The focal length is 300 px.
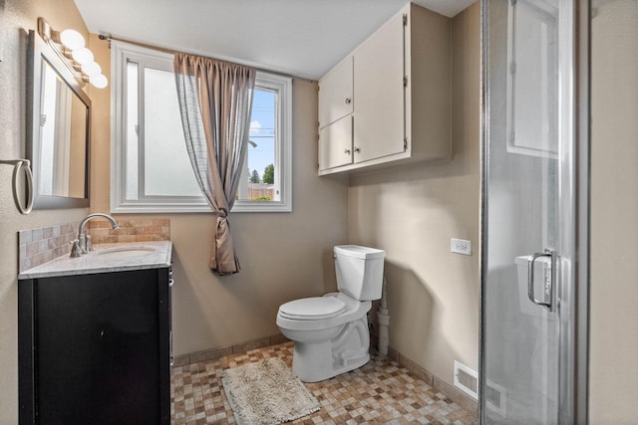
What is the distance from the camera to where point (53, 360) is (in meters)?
1.15

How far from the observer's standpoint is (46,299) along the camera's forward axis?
1.14 meters

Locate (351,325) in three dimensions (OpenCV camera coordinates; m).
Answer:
(0.23, 0.80, 2.09)

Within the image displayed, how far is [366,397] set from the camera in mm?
1767

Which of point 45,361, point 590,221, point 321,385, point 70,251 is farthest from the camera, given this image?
point 321,385

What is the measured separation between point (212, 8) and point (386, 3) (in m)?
0.96

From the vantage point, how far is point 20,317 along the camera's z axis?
109 cm

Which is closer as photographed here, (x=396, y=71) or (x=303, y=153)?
(x=396, y=71)

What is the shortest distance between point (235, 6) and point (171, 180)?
4.04 ft

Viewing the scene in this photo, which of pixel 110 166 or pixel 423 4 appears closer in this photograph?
pixel 423 4

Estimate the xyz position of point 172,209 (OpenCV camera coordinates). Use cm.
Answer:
(-104, -2, 211)

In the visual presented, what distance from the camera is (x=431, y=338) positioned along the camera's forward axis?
192cm

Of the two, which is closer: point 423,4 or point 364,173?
point 423,4

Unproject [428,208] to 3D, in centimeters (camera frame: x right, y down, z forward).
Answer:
(71, -3, 193)

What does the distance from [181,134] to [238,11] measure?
957 mm

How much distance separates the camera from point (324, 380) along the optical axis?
193cm

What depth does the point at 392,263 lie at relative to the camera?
224cm

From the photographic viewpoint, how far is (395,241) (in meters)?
2.20

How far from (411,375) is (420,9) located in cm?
227

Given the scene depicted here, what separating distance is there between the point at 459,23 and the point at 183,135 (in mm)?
1944

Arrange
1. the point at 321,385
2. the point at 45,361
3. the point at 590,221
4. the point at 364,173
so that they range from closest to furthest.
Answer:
1. the point at 590,221
2. the point at 45,361
3. the point at 321,385
4. the point at 364,173

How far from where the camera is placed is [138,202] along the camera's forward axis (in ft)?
6.66

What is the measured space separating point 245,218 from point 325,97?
121cm
